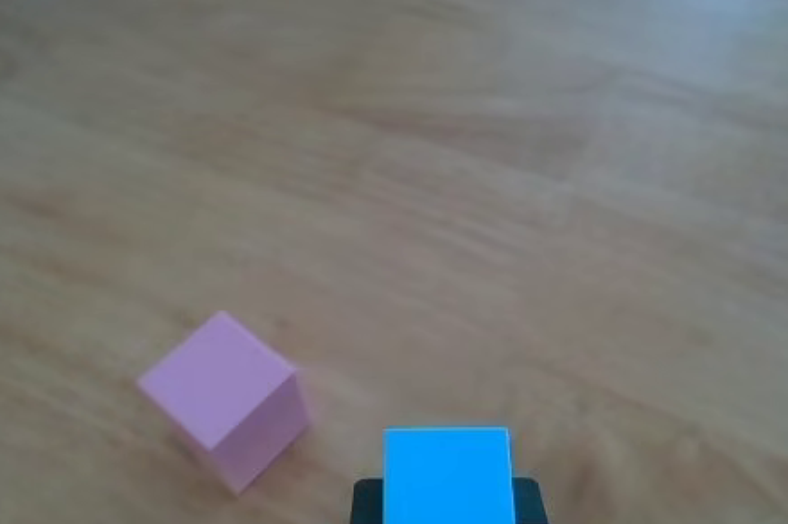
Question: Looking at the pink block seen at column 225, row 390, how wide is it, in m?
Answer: I'd estimate 0.040 m.

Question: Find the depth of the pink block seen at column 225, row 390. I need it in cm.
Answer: Somewhere near 18.1 cm.

